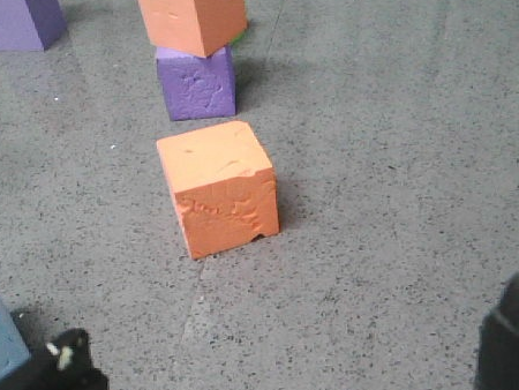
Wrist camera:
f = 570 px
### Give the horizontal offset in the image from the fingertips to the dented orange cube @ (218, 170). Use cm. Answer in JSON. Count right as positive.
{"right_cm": -4.0}

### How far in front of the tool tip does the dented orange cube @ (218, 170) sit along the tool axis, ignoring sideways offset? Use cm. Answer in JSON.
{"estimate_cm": 23.7}

